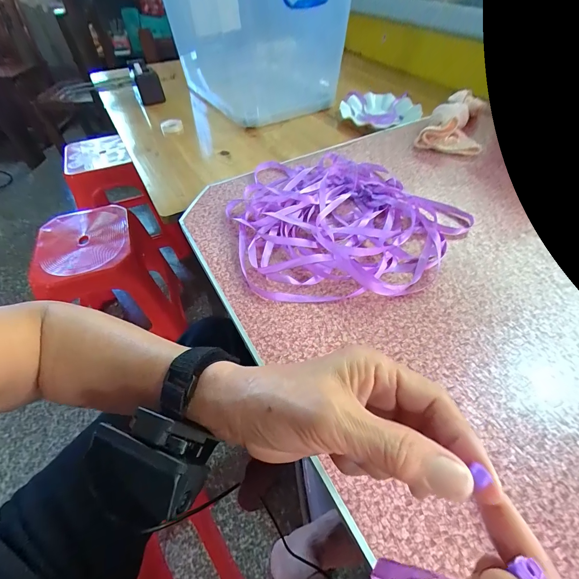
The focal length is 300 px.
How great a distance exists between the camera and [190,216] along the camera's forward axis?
43.1 centimetres

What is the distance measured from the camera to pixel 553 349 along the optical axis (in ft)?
0.954

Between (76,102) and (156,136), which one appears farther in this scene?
(76,102)

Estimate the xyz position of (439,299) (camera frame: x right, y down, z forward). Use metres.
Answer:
(0.166, 0.011, 0.330)

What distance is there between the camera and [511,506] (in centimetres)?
13.0

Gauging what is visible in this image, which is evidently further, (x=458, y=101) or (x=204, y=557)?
(x=204, y=557)

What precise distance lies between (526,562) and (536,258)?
14.14 inches

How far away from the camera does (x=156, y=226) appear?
4.811 feet

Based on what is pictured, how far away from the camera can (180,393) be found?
0.182 metres

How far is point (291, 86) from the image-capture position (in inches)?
41.26

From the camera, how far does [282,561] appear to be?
499 mm

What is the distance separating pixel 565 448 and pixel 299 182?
16.32 inches

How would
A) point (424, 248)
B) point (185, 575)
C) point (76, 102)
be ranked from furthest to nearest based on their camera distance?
point (76, 102) > point (185, 575) > point (424, 248)

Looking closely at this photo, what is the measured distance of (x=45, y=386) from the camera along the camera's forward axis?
0.783 ft

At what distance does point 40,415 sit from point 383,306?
45.79 inches

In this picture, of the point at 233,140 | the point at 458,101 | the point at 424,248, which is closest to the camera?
the point at 424,248

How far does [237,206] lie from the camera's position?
17.07 inches

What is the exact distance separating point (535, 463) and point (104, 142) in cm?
141.9

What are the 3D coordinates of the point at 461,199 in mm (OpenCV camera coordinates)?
(256, -134, 443)

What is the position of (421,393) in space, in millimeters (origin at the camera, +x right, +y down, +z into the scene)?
(70, 56, 159)

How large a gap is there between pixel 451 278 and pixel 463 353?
0.097 meters

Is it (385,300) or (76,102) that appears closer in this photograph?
(385,300)

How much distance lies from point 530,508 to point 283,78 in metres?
1.182
